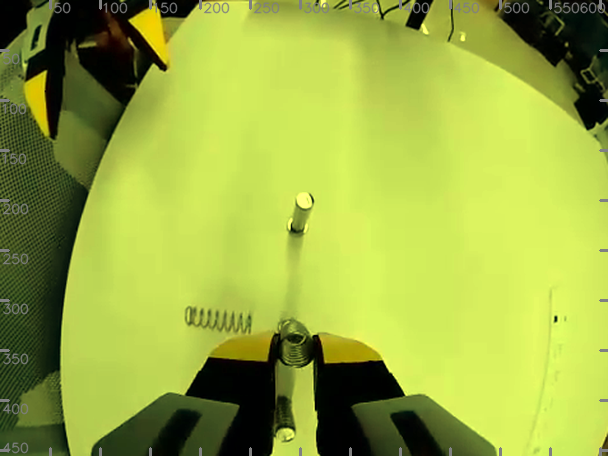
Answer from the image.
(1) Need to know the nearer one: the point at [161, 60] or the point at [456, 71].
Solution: The point at [161, 60]
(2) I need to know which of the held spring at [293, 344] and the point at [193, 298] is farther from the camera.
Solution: The point at [193, 298]
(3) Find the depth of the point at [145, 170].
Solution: 22.8 cm
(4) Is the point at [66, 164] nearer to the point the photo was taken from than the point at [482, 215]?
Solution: Yes
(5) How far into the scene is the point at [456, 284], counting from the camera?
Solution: 23.1 cm
